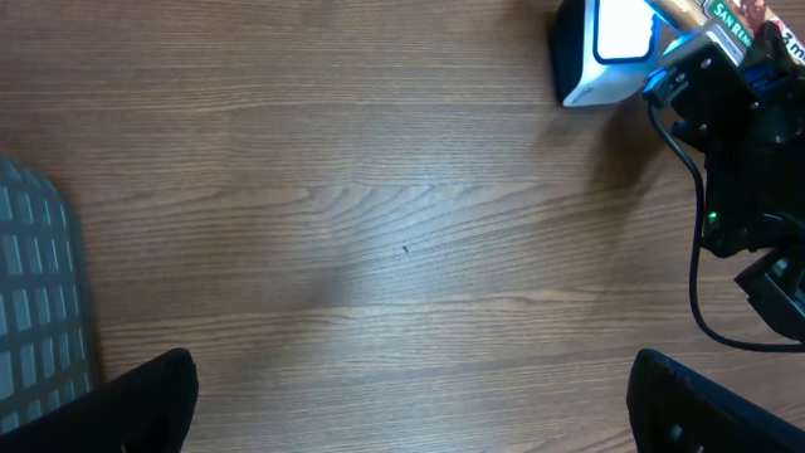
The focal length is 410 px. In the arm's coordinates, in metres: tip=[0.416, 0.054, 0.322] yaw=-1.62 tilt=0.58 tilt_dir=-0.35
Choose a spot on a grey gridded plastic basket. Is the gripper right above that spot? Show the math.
Grey gridded plastic basket: at (48, 363)
Spot straight below the gripper: (340, 291)
Error right in the image ≈ -0.205 m
Error up in the image ≈ -0.045 m
Image right, in the arm's axes = (cos(yaw), sin(yaw)) = (cos(-1.62), sin(-1.62)) = (-0.049, -0.999)
Image up, in the arm's axes = (-sin(yaw), cos(yaw)) = (0.999, -0.049)
Move = error right * image right + error up * image up = -0.205 * (-0.049, -0.999) + (-0.045) * (0.999, -0.049) = (-0.035, 0.207) m
Goal = tip + move = (0.416, 0.054) + (-0.035, 0.207) = (0.381, 0.261) m
Length of the move = sqrt((-0.035)^2 + 0.207^2) = 0.210 m
Lined up (within 0.02 m)? 0.210 >= 0.02, so no
